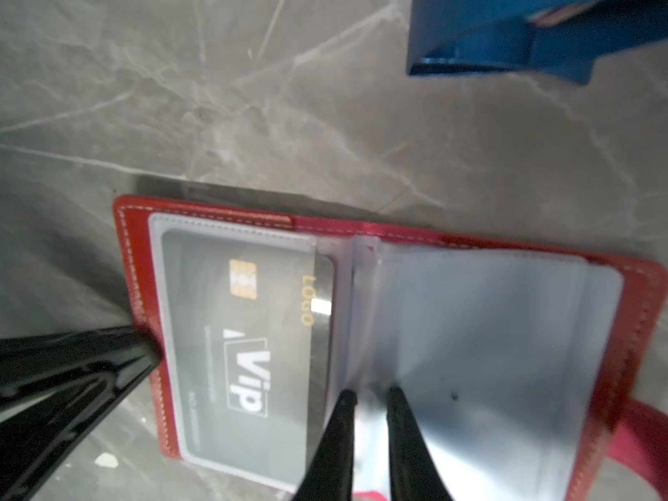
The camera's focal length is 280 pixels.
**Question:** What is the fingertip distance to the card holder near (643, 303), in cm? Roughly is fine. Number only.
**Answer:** 9

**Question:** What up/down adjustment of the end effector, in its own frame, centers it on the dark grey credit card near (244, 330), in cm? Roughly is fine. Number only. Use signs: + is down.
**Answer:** -2

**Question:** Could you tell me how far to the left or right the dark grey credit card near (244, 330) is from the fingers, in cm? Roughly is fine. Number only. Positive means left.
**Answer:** +4

